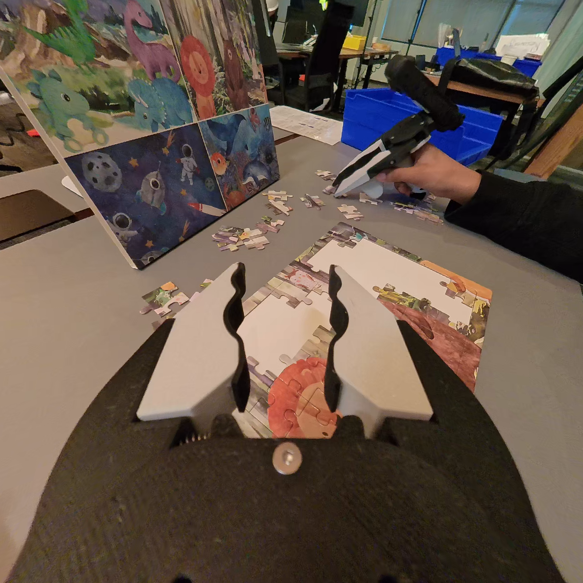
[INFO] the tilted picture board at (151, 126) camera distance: 9.6 inches
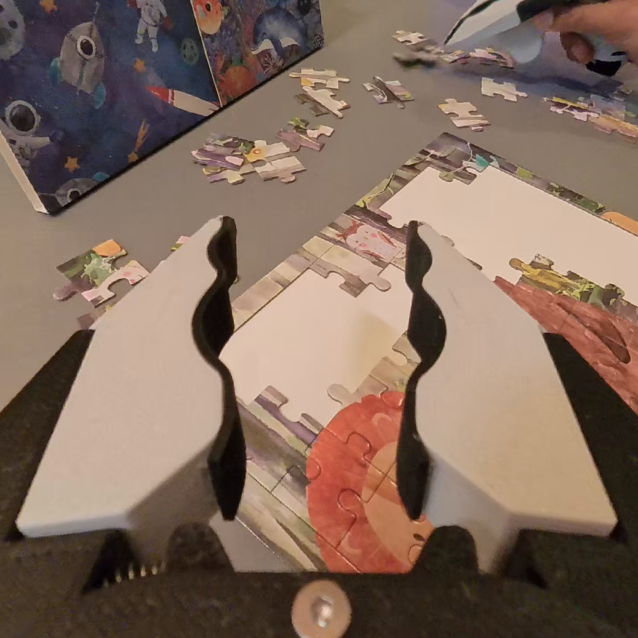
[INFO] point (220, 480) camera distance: 3.0 inches
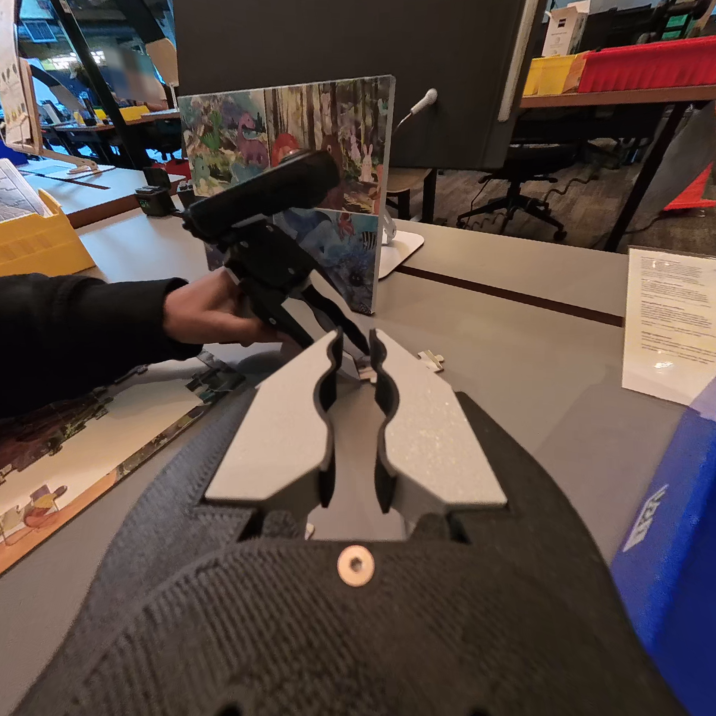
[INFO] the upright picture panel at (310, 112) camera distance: 12.0 inches
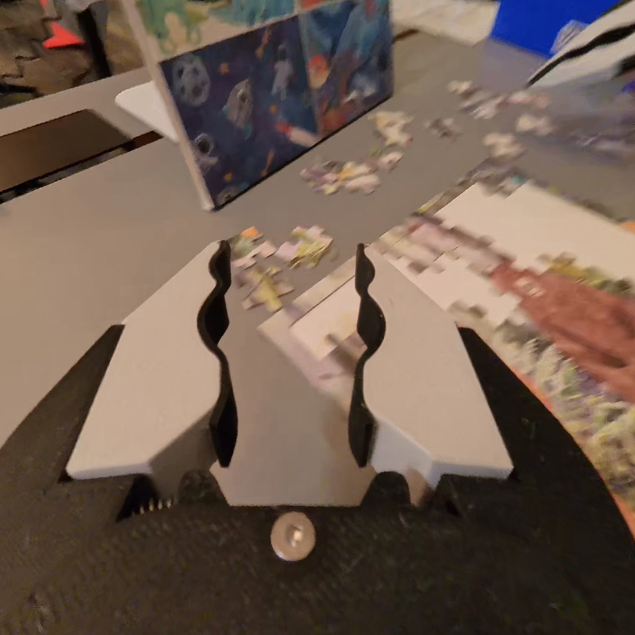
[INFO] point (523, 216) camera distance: 12.6 inches
